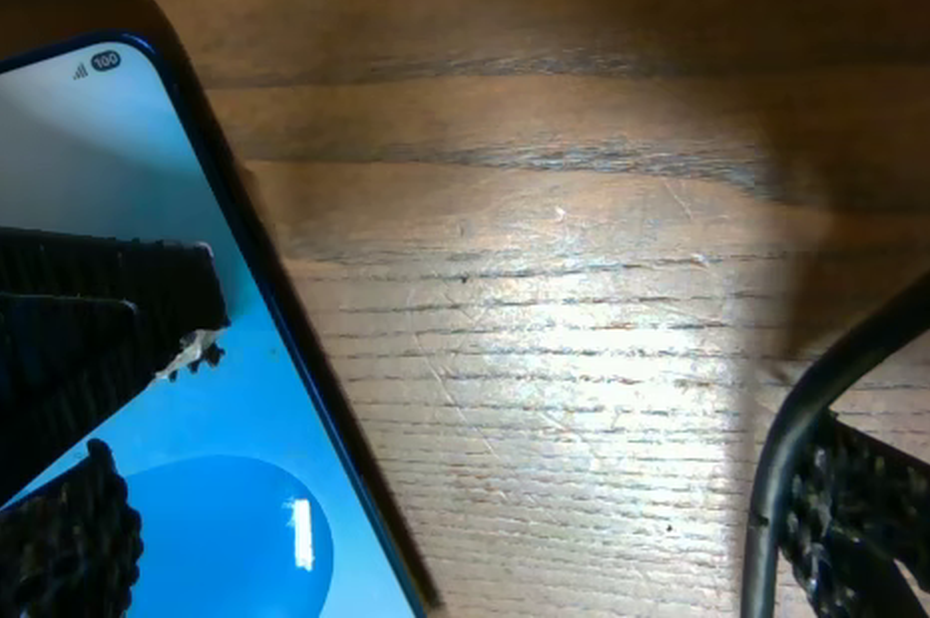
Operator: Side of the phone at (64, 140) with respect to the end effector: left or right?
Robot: left
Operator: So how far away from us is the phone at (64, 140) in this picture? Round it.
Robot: 0.12 m
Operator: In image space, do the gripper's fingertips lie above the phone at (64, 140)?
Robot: no
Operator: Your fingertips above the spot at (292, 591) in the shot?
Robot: yes
